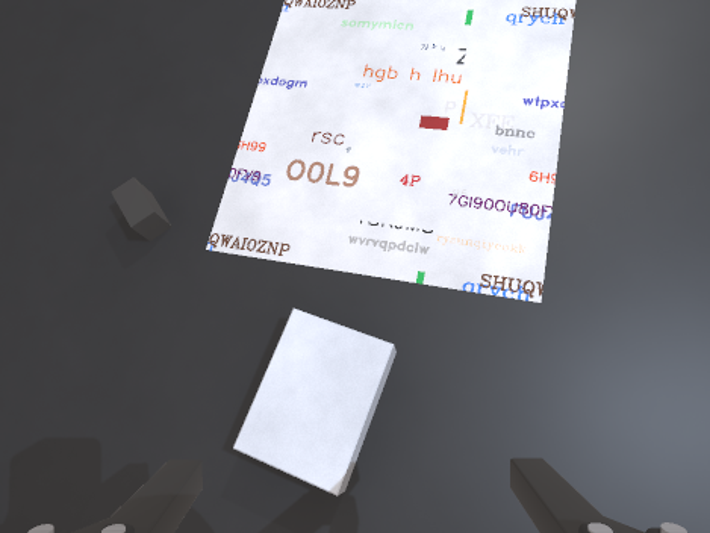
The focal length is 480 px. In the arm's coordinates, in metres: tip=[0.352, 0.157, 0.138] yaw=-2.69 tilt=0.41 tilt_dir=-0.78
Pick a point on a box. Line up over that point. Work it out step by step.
Box: at (317, 400)
Going straight down, the gripper lands at: (389, 459)
Offset right in the image ~ -0.035 m
Offset up in the image ~ 0.029 m
Image right, in the arm's axes = (cos(yaw), sin(yaw)) = (cos(-2.69), sin(-2.69)) = (-0.900, -0.436)
Image up, in the arm's axes = (-sin(yaw), cos(yaw)) = (0.436, -0.900)
Move = offset right * image right + offset up * image up = -0.035 * (-0.900, -0.436) + 0.029 * (0.436, -0.900) = (0.044, -0.011) m
Target = tip + move = (0.352, 0.157) + (0.044, -0.011) = (0.396, 0.146) m
Distance to move = sqrt(0.044**2 + (-0.011)**2) = 0.045 m
Already lined up (within 0.02 m)? 0.045 >= 0.02, so no
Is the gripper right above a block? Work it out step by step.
Block: at (141, 209)
Going straight down, the gripper lands at: (389, 459)
Offset right in the image ~ -0.152 m
Offset up in the image ~ 0.149 m
Image right, in the arm's axes = (cos(yaw), sin(yaw)) = (cos(-2.69), sin(-2.69)) = (-0.900, -0.436)
Image up, in the arm's axes = (-sin(yaw), cos(yaw)) = (0.436, -0.900)
Move = offset right * image right + offset up * image up = -0.152 * (-0.900, -0.436) + 0.149 * (0.436, -0.900) = (0.202, -0.068) m
Target = tip + move = (0.352, 0.157) + (0.202, -0.068) = (0.554, 0.089) m
Distance to move = sqrt(0.202**2 + (-0.068)**2) = 0.213 m
Lined up (within 0.02 m)? 0.213 >= 0.02, so no
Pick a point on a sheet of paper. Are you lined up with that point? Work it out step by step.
Sheet of paper: at (406, 143)
Going straight down, the gripper lands at: (389, 459)
Offset right in the image ~ 0.016 m
Offset up in the image ~ 0.196 m
Image right, in the arm's axes = (cos(yaw), sin(yaw)) = (cos(-2.69), sin(-2.69)) = (-0.900, -0.436)
Image up, in the arm's axes = (-sin(yaw), cos(yaw)) = (0.436, -0.900)
Move = offset right * image right + offset up * image up = 0.016 * (-0.900, -0.436) + 0.196 * (0.436, -0.900) = (0.071, -0.183) m
Target = tip + move = (0.352, 0.157) + (0.071, -0.183) = (0.423, -0.026) m
Distance to move = sqrt(0.071**2 + (-0.183)**2) = 0.196 m
Lined up (within 0.02 m)? 0.196 >= 0.02, so no
